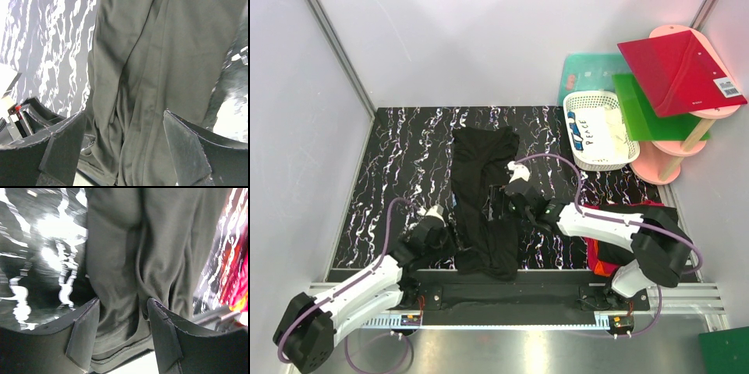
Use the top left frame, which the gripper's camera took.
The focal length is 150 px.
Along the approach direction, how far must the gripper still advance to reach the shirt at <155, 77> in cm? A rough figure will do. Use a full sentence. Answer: Depth-wise, along the approach, the shirt at <155, 77> lies in front of the fingers by 10 cm.
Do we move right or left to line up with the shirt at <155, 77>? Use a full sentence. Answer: Horizontally, the shirt at <155, 77> is offset from the gripper to the right.
